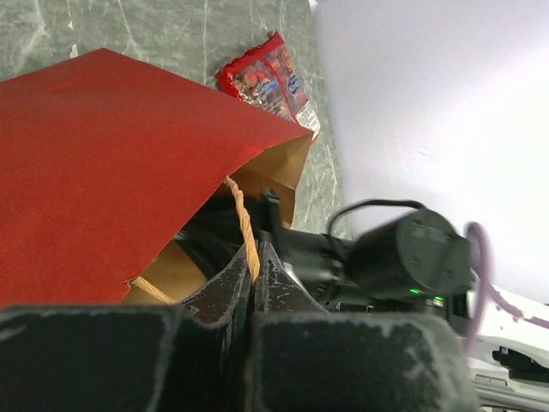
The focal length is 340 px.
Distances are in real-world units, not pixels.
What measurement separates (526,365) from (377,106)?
61.4cm

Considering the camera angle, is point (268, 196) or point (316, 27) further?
point (316, 27)

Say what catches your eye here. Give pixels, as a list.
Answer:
- paper bag (95, 164)

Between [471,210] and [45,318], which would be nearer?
[45,318]

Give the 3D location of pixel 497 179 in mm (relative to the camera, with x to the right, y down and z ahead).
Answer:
(465, -59, 691)

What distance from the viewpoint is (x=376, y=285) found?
245 millimetres

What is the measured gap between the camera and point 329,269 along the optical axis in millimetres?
265

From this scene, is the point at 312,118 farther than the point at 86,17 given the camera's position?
Yes

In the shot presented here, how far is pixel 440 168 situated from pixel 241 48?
505mm

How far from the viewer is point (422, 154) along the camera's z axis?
0.778m

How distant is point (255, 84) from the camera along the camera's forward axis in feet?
1.877

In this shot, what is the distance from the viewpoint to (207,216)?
281 millimetres

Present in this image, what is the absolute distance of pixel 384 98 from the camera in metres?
0.815

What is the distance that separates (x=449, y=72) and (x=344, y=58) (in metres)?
0.264

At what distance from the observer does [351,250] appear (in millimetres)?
270

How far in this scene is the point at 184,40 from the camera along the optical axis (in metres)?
0.536

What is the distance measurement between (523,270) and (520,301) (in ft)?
1.485

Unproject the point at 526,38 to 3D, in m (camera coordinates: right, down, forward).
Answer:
(0.479, -0.323, 0.631)
